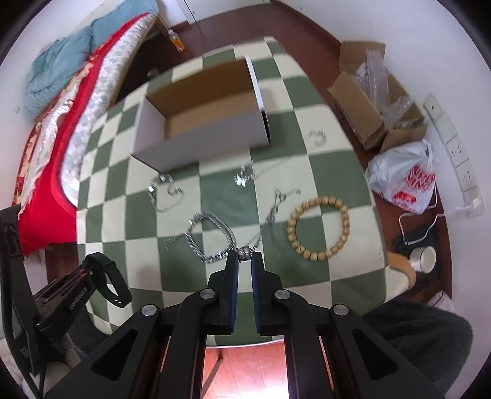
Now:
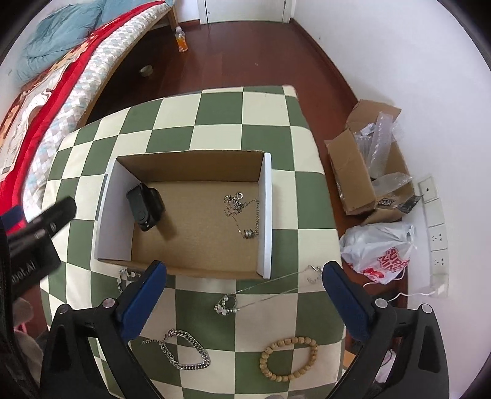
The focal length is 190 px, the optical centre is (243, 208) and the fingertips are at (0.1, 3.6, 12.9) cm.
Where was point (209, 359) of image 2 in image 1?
[234, 240]
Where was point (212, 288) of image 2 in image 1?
[231, 165]
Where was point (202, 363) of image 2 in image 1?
[227, 248]
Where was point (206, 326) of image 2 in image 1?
[229, 203]
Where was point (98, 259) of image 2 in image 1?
[135, 155]
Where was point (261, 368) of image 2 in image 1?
[290, 240]
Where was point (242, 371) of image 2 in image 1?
[271, 251]
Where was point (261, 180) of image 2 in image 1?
[250, 75]
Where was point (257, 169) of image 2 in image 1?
[248, 75]
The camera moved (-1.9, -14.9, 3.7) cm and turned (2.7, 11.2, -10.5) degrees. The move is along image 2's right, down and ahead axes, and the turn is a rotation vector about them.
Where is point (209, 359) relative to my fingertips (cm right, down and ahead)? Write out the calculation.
In image 1: (234, 240)
Lens distortion: too large to triangulate
Depth by eye ≈ 18.2 cm
Right of the camera ≈ -4.4 cm
Down from the camera ≈ 19.2 cm
From the fingertips = (right, down, depth) - fingertips = (-4.4, 19.2, 18.2) - (0.1, 3.6, 12.9) = (-4.5, 15.6, 5.3) cm
Between the fingers? no
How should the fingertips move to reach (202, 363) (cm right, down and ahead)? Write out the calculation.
In image 1: (227, 248)
Lens distortion: too large to triangulate
Depth by eye ≈ 17.8 cm
Right of the camera ≈ -5.4 cm
Down from the camera ≈ 19.9 cm
From the fingertips = (right, down, depth) - fingertips = (-5.4, 19.9, 17.8) - (0.1, 3.6, 12.9) = (-5.5, 16.3, 4.9) cm
Between the fingers? no
